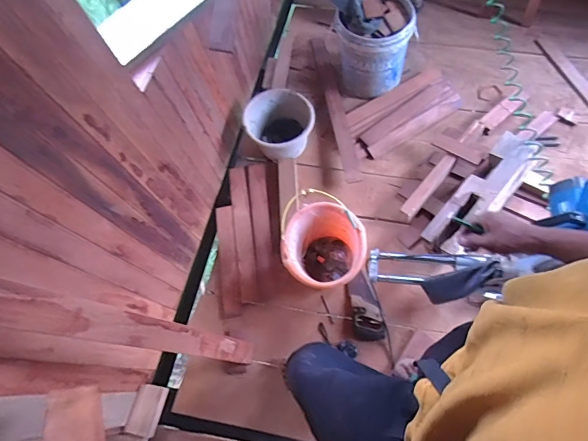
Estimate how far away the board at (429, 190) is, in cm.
150.0
